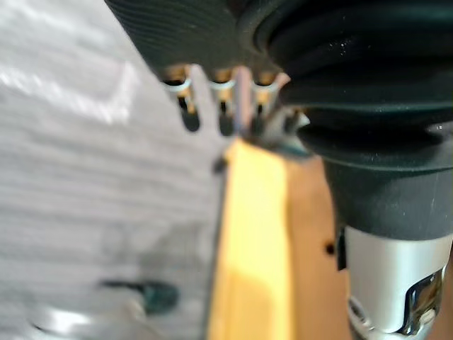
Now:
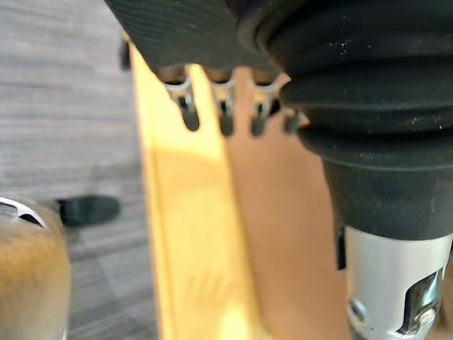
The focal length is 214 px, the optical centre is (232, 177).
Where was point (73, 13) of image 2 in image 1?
[184, 130]
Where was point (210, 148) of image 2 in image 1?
[277, 261]
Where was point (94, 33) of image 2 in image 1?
[194, 145]
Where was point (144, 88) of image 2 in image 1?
[231, 201]
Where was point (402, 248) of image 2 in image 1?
on the gripper
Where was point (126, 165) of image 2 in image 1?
[193, 255]
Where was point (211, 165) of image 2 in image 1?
[277, 279]
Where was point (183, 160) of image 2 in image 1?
[253, 270]
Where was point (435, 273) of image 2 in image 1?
on the gripper
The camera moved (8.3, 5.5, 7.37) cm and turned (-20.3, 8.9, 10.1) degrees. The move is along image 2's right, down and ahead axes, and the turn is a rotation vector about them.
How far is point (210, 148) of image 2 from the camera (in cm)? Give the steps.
In image 1: (277, 261)
Lens distortion: small
With the camera's turn undone = (277, 261) rotated by (20.3, -8.9, -10.1) degrees = (248, 175)
Parallax in x = 248 − 210 = 38 px
Pixels from centre = 248 − 232 = 16 px
Depth = (focal length × move right − pixels from centre × move ahead) / parallax = (214 × 8.3 − 16 × 7.37) / 38 = (1776.2 − 117.92) / 38 = 1658.28 / 38 = 43.6 cm
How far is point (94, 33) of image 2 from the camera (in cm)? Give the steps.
In image 1: (194, 145)
Lens distortion: small
With the camera's turn undone = (194, 145) rotated by (20.3, -8.9, -10.1) degrees = (138, 68)
Parallax in x = 138 − 94 = 44 px
Pixels from centre = 138 − 232 = -94 px
Depth = (focal length × move right − pixels from centre × move ahead) / parallax = (214 × 8.3 − (-94) × 7.37) / 44 = (1776.2 − (-692.78)) / 44 = 2468.98 / 44 = 56.1 cm
